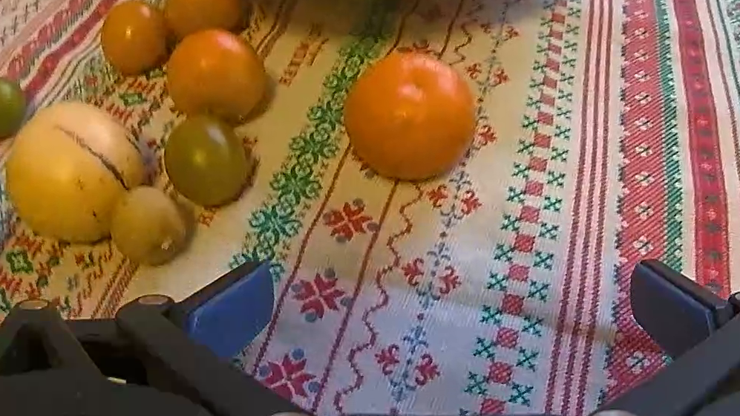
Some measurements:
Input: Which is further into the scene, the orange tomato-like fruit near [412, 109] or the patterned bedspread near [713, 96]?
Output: patterned bedspread
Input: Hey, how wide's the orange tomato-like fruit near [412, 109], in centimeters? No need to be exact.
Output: 4
